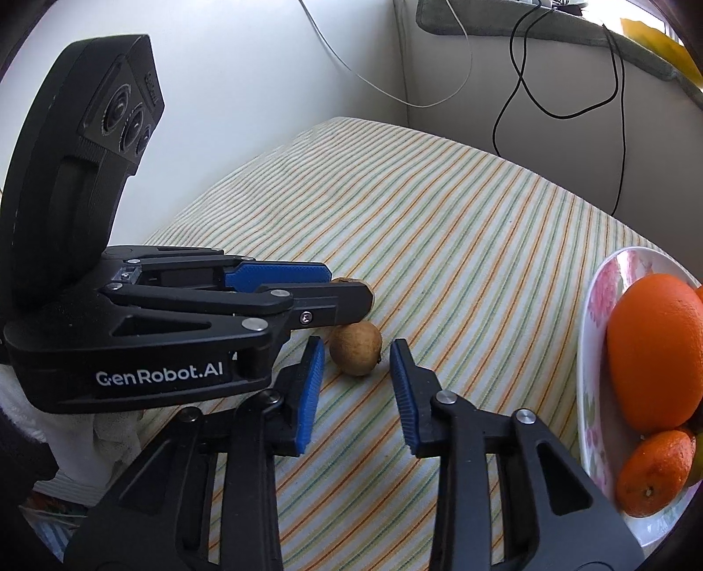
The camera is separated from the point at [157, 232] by twenty-four centimetres.
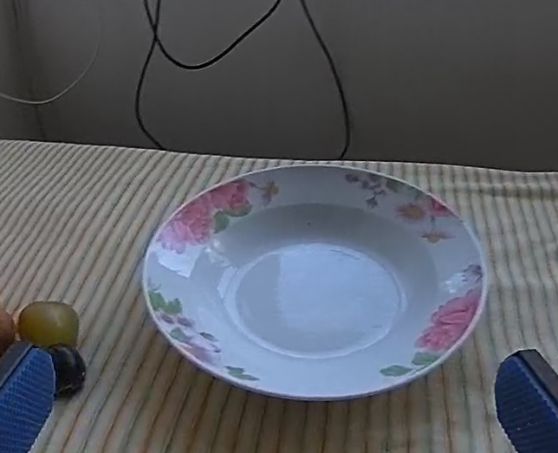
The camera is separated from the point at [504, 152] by fifty-nine centimetres.
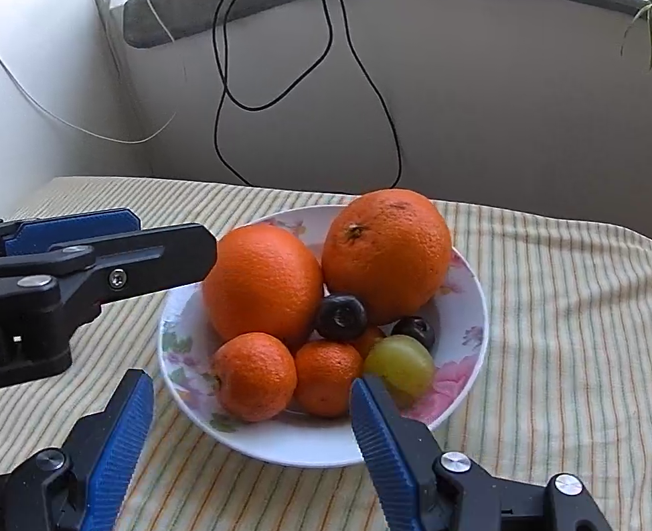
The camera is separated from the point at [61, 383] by twenty-two centimetres.
